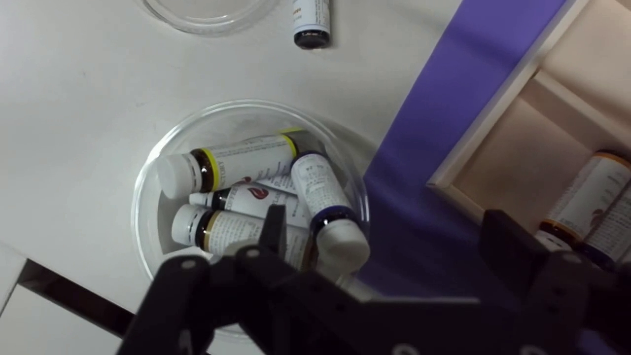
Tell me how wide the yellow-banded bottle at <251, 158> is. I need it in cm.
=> roughly 2.2 cm
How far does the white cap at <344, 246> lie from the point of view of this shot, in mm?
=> The white cap at <344, 246> sits about 159 mm away.
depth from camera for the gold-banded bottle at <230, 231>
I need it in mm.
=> 188 mm, roughly.
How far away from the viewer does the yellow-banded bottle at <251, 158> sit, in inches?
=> I'd estimate 7.7 in.
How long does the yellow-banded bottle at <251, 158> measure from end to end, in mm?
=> Roughly 78 mm at its longest.
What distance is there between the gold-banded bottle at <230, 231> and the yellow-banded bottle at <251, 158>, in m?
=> About 0.040 m.
